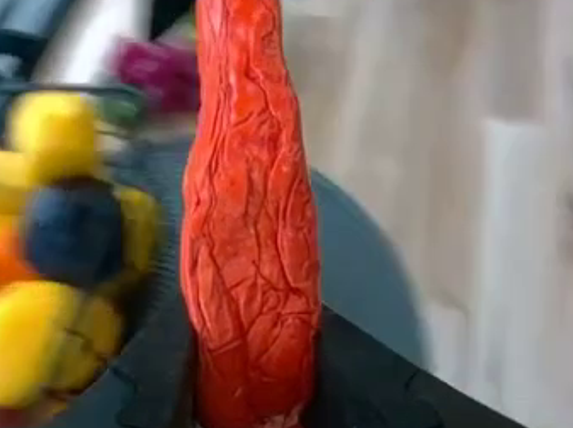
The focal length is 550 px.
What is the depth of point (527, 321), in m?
0.301
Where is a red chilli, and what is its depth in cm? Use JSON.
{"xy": [243, 191], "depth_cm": 9.3}
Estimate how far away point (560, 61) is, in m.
0.381
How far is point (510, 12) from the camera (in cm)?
41.6
